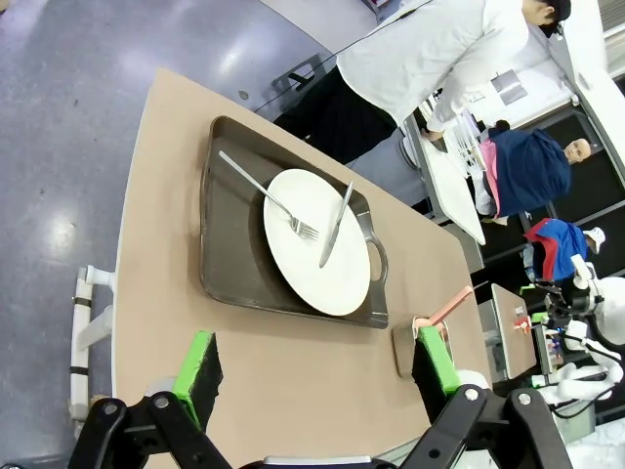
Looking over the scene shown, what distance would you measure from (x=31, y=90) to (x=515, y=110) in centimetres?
514.6

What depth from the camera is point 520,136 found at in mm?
2009

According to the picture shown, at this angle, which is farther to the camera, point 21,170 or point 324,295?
point 21,170

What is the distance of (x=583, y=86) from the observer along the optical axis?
3138 mm

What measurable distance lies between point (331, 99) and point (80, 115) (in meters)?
1.00

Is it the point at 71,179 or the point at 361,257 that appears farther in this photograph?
the point at 71,179

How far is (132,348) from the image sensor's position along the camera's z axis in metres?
0.32

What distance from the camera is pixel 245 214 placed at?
503 millimetres

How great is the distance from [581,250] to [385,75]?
2636mm

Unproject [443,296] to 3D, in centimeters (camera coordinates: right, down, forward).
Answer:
(37.5, 16.1, 95.5)

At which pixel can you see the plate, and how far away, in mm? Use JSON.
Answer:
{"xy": [317, 243], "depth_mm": 585}

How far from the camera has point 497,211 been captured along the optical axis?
6.968ft

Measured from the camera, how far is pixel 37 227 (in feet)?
3.02

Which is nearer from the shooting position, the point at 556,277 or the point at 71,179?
the point at 71,179

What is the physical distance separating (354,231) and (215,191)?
11.39 inches

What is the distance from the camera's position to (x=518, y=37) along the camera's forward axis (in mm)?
799

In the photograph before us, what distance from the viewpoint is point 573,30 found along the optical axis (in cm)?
280.2

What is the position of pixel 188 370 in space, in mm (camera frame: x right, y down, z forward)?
(-41, 44, 109)
